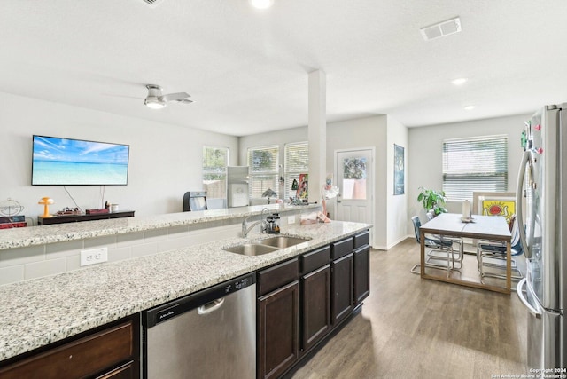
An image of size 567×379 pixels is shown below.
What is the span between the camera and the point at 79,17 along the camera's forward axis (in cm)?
225

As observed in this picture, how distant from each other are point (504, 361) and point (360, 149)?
13.9ft

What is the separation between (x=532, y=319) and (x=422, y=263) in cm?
222

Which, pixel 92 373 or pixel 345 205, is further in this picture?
pixel 345 205

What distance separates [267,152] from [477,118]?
189 inches

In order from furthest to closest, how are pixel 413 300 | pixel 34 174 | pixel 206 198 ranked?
pixel 206 198, pixel 34 174, pixel 413 300

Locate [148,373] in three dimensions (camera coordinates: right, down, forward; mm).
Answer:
(-566, 768, 1130)

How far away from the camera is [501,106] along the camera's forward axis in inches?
188

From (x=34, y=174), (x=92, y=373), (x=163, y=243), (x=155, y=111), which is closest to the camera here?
(x=92, y=373)

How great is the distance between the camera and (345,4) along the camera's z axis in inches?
81.7

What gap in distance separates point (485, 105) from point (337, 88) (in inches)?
112

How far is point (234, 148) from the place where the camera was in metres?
7.84

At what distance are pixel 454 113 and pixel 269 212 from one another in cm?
461

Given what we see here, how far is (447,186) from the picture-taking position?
6.10 m

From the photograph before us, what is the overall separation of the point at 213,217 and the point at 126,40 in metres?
1.98

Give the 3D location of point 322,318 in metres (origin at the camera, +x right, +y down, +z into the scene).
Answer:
(0.33, 1.07, 2.24)

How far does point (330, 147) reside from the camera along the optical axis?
6199mm

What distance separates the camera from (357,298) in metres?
2.77

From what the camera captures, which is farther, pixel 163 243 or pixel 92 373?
pixel 163 243

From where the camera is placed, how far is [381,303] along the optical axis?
311cm

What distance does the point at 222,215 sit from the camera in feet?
7.09

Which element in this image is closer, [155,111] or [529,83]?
[529,83]

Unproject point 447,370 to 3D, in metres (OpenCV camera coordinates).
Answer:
(1.21, 1.33, 1.99)
